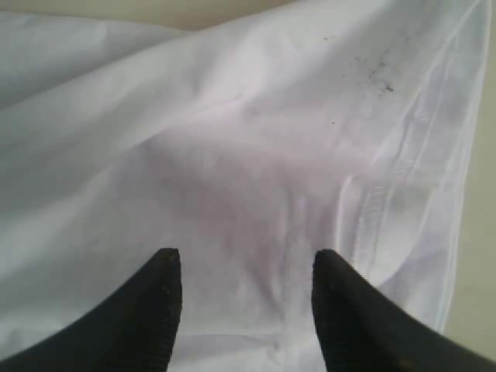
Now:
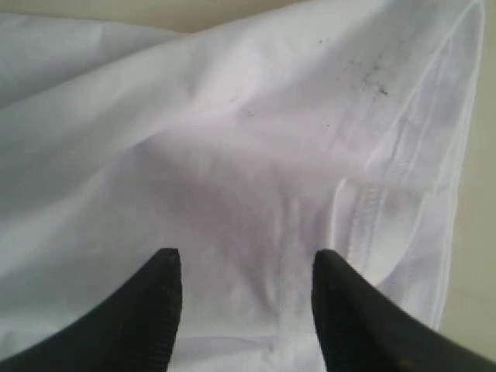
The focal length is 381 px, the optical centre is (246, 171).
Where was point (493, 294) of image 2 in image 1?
out of view
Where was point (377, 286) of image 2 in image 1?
[382, 284]
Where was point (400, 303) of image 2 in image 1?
[405, 301]
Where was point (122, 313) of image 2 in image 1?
on the gripper
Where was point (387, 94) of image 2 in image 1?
[392, 90]
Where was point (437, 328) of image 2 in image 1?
[443, 325]
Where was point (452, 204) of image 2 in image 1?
[459, 201]
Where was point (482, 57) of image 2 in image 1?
[489, 53]
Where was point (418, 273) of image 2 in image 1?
[425, 270]
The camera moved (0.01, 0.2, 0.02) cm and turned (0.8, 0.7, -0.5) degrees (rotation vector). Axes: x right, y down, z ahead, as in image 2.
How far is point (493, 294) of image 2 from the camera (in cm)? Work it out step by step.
Same point in image 1: out of view, so can't triangulate
Depth: about 16.5 cm
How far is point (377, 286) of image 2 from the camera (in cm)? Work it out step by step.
Same point in image 1: (382, 284)
Lens distortion: small
With the camera's turn undone = (382, 284) rotated by (-0.8, -0.7, 0.5) degrees = (376, 290)
Disparity in y = 290 - 286 = 4 px, too small to triangulate
Depth: about 17.5 cm
